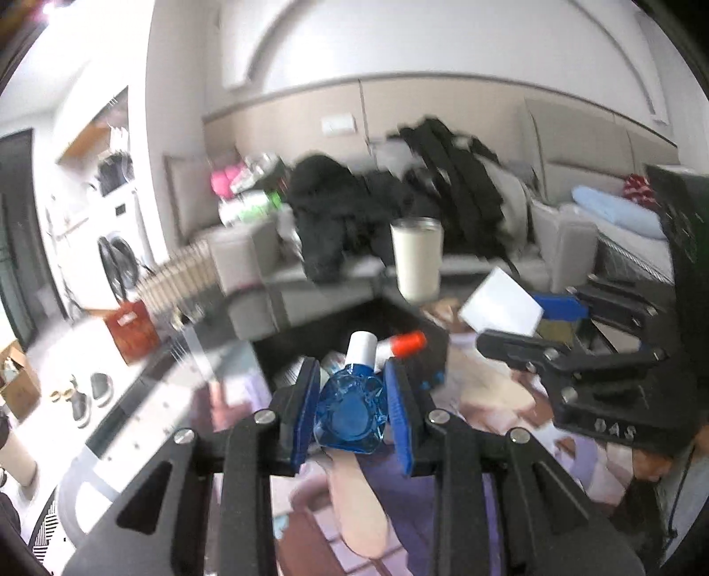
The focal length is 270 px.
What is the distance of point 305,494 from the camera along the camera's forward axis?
0.622 feet

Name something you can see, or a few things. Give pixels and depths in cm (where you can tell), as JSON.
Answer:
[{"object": "white cap", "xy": [362, 348], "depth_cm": 12.5}, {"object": "cream tumbler", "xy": [417, 257], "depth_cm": 43.2}, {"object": "washing machine", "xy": [115, 262]}, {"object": "black bin", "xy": [426, 328]}]

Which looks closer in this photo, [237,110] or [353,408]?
[353,408]

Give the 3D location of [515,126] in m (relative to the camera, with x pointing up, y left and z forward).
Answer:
(0.961, -0.932, 1.125)

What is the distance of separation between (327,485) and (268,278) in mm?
822

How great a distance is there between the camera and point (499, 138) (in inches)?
46.42

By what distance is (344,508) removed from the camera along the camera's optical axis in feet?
0.574

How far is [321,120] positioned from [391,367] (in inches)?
62.06

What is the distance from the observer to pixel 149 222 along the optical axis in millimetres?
1136

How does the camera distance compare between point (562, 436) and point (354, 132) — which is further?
point (354, 132)

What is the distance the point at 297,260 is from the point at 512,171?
3.779 ft

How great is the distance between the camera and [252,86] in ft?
4.105

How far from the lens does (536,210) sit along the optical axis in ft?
2.682

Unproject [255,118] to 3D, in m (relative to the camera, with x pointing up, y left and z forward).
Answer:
(1.081, 0.589, 1.331)

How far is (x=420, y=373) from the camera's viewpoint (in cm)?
26.6

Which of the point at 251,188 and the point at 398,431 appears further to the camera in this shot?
the point at 251,188

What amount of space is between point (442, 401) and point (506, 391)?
0.263ft

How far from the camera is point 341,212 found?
1.008m
